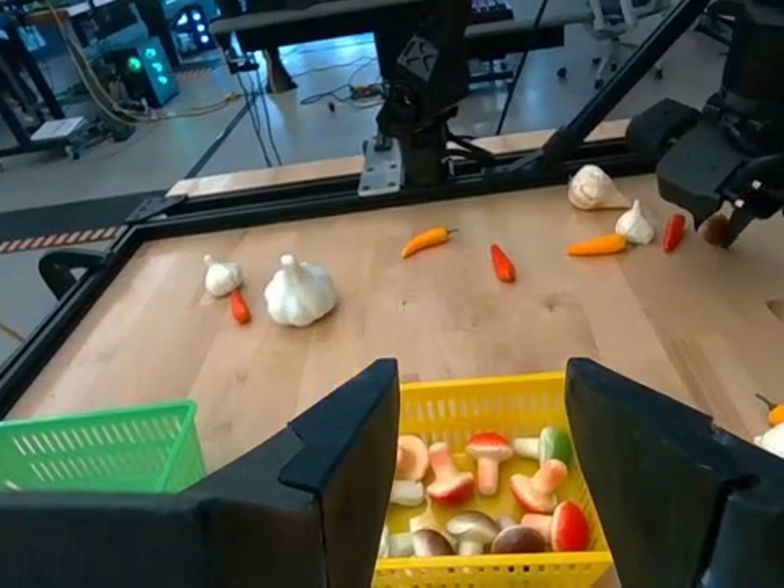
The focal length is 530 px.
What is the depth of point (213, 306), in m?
0.524
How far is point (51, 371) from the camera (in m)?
0.473
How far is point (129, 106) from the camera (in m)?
4.382
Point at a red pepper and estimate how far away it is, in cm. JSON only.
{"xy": [500, 260], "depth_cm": 50.2}
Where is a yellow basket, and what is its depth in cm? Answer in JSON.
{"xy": [453, 409], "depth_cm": 32.7}
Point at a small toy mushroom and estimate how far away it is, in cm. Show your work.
Position in the image: (489, 448)
Edges: (477, 480), (497, 433)
Span in pixels = sqrt((497 - 477)^2 + (480 - 433)^2) = 51 px
Physical span: about 3.0 cm
Depth = focal length * physical span / span in pixels = 530 * 3.0 / 51 = 31.2 cm
